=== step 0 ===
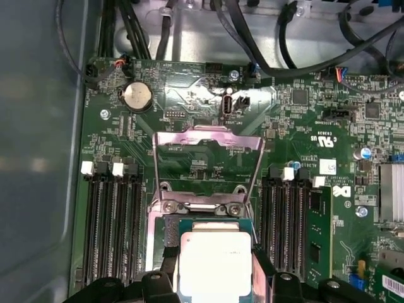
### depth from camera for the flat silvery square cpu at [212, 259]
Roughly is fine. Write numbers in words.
Fifteen centimetres

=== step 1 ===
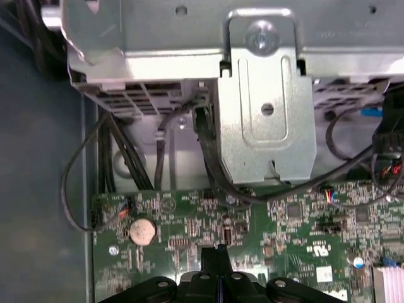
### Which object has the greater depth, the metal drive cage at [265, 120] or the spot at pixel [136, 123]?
The spot at pixel [136, 123]

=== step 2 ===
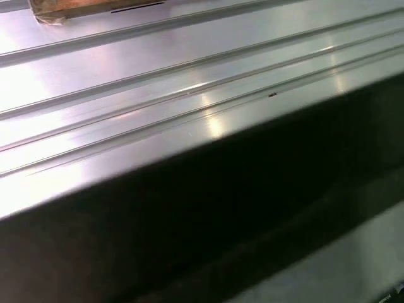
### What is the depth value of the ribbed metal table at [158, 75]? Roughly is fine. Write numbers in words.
Twenty centimetres

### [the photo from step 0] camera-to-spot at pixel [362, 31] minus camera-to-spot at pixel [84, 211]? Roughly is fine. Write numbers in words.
Four centimetres

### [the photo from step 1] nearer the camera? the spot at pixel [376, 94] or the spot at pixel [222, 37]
The spot at pixel [222, 37]

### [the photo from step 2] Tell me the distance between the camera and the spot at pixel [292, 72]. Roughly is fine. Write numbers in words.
Twenty-three centimetres

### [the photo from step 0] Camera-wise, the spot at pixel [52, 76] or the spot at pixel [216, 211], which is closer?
The spot at pixel [52, 76]

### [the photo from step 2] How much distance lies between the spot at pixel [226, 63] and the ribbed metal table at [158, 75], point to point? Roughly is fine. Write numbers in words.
Six centimetres

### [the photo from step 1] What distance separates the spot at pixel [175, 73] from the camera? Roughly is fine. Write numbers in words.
Thirteen centimetres

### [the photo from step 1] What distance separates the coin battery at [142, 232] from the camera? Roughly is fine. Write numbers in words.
Nineteen centimetres

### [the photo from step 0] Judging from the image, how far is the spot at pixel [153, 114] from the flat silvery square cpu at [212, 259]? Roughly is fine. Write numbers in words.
Eleven centimetres

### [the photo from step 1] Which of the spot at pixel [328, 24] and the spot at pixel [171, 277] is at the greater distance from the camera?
The spot at pixel [171, 277]

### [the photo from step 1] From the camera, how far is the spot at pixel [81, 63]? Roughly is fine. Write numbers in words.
Twelve centimetres

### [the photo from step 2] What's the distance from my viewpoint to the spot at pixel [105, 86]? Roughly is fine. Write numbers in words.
Nineteen centimetres

